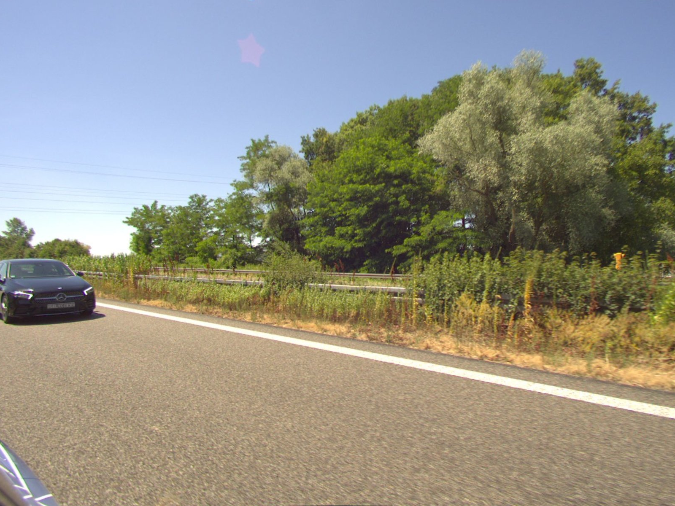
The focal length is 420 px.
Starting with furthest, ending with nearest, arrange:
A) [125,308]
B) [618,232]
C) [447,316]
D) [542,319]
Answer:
[618,232] → [125,308] → [447,316] → [542,319]

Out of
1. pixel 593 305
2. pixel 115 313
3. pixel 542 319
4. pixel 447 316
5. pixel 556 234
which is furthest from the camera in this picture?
pixel 556 234

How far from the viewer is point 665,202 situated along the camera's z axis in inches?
1453

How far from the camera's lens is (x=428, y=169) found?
37.0 m

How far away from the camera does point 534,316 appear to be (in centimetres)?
676

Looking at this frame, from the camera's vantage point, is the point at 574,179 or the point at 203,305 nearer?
the point at 203,305

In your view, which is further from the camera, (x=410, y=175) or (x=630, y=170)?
(x=630, y=170)

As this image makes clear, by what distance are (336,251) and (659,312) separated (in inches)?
1361

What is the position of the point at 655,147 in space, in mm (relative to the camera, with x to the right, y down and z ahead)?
(30657, -9891, 40133)

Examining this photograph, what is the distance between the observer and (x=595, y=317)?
6289 mm

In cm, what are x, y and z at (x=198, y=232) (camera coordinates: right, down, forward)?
(-1877, -267, 5702)

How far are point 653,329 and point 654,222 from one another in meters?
34.0

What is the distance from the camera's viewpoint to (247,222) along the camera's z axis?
62.1 m

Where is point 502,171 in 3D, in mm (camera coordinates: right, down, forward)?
(11824, -5665, 30099)

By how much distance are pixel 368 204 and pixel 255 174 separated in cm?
2228

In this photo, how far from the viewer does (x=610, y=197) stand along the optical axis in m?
31.1

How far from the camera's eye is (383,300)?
857cm

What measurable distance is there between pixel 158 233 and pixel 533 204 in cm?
5335

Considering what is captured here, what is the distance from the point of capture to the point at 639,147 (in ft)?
134

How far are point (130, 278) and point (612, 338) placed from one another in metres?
16.5

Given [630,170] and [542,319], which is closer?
[542,319]

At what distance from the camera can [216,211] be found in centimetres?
5468

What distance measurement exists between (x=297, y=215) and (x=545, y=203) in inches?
1378
